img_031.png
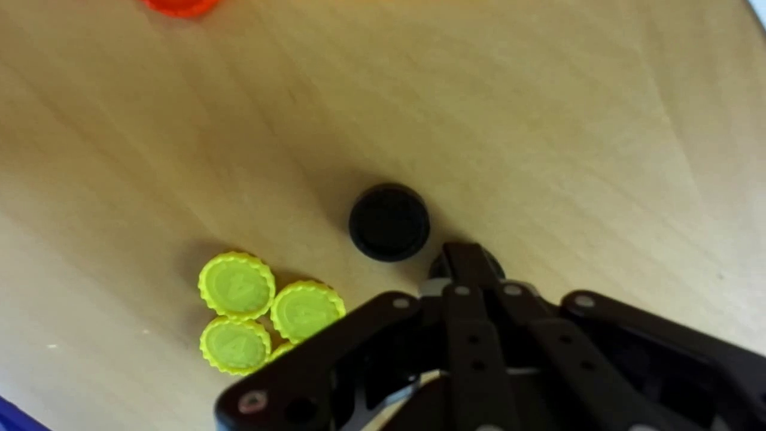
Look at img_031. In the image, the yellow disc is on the left.
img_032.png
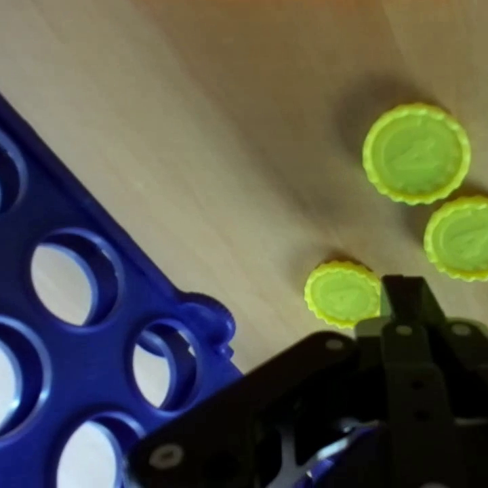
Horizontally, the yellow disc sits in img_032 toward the right.
